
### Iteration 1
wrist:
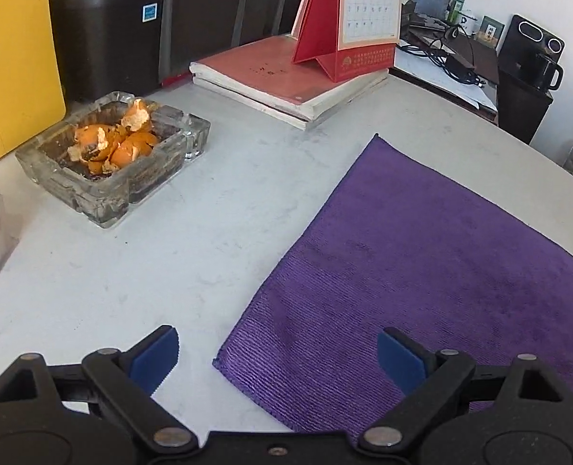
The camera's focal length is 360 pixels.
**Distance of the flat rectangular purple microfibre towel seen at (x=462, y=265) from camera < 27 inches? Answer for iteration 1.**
Yes

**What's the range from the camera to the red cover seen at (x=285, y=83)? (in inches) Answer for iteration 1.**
15.8 inches


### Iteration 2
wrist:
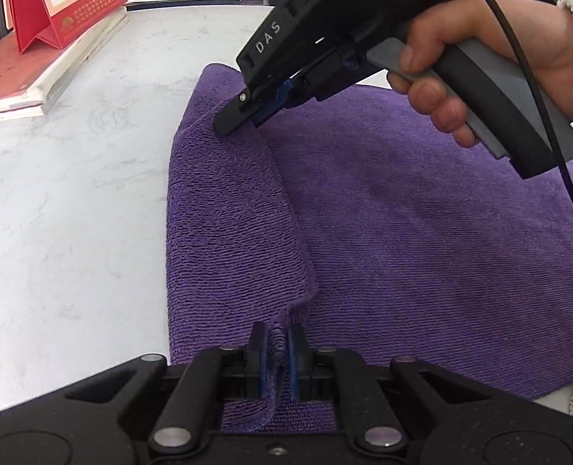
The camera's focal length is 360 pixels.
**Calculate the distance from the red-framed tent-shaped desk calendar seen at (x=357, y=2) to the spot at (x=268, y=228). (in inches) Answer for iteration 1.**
12.6 inches


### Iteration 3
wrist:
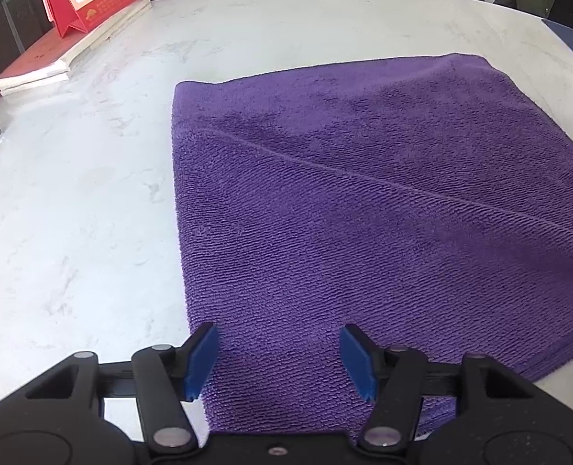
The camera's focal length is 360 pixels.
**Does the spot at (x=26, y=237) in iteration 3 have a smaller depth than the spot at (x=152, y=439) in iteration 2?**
No


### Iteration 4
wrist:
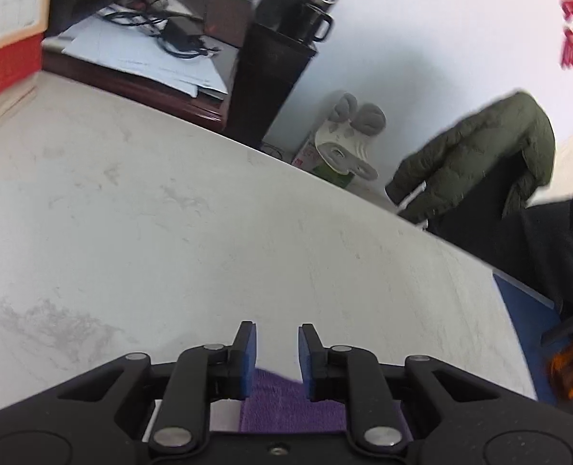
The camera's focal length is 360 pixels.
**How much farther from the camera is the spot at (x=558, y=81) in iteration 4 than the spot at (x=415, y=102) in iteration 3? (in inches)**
54.7 inches

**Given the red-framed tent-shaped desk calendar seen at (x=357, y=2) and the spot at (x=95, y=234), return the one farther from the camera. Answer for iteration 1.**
The red-framed tent-shaped desk calendar seen at (x=357, y=2)


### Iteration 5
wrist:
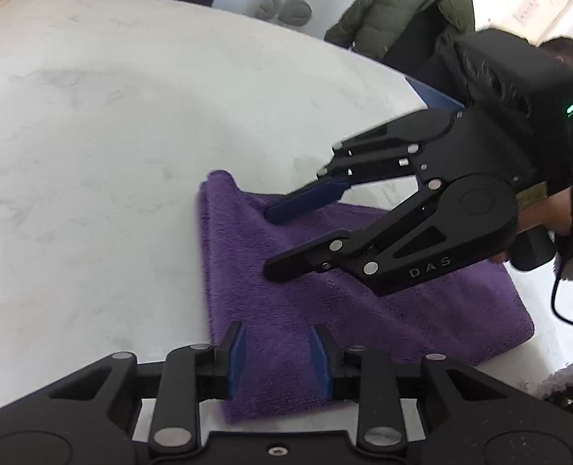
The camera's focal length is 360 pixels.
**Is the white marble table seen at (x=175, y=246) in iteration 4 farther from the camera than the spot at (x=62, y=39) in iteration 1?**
No

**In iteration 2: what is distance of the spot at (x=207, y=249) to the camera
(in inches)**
7.0 inches

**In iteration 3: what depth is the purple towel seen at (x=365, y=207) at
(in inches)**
8.1 inches

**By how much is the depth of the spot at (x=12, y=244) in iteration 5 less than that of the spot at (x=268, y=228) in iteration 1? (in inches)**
4.8 inches

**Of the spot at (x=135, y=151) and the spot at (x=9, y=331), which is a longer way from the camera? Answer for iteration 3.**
The spot at (x=135, y=151)

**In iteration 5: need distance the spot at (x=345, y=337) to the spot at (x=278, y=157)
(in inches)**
6.5 inches

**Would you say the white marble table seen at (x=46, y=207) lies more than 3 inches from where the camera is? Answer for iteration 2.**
Yes

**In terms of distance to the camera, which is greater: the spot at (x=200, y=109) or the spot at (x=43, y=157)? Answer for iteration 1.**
The spot at (x=200, y=109)

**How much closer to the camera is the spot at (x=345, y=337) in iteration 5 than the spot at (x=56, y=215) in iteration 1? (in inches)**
1.8 inches

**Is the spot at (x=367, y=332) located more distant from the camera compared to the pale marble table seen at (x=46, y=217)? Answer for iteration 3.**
No

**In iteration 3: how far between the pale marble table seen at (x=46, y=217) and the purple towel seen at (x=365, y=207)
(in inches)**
9.5 inches

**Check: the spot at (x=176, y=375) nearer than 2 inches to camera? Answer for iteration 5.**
No

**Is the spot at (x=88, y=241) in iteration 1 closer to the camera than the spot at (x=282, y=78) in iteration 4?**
Yes

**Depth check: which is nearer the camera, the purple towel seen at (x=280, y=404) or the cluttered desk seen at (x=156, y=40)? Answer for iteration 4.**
The purple towel

